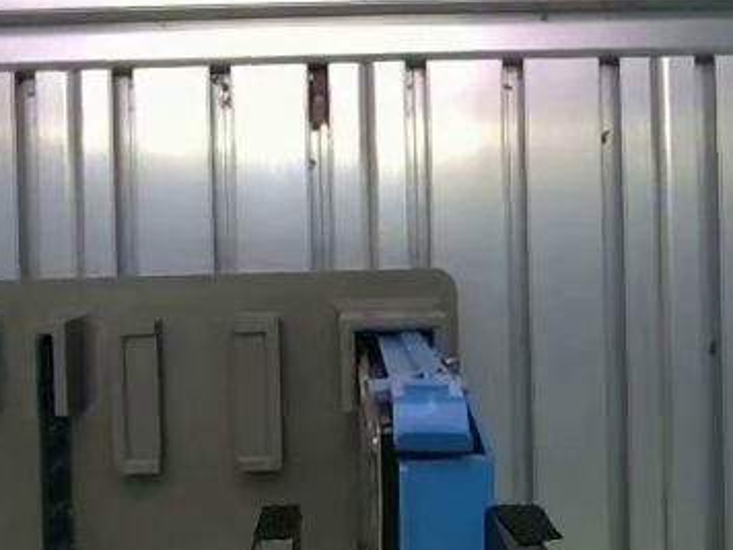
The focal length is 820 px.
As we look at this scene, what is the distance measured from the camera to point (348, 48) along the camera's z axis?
0.327 meters

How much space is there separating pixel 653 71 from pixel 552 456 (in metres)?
0.163

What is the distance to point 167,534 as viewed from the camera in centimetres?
32.7

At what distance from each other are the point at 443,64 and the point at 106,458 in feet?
0.680

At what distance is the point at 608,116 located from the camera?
1.111 ft

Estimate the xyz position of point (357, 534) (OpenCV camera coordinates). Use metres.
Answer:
(-0.004, 0.102, 0.329)

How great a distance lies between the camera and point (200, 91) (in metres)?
0.326

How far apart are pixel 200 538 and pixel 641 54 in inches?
10.40

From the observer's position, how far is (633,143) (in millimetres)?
334

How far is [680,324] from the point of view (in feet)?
1.112

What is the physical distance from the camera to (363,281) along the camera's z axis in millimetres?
326

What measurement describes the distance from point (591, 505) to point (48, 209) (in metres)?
0.252

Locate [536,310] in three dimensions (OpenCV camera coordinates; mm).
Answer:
(69, 14, 336)

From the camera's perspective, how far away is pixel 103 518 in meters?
0.327

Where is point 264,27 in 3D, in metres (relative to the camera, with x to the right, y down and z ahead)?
(-0.041, -0.100, 0.326)

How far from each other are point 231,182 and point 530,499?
17.8 cm

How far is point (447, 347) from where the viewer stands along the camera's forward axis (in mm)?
328

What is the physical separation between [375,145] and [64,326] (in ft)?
0.456
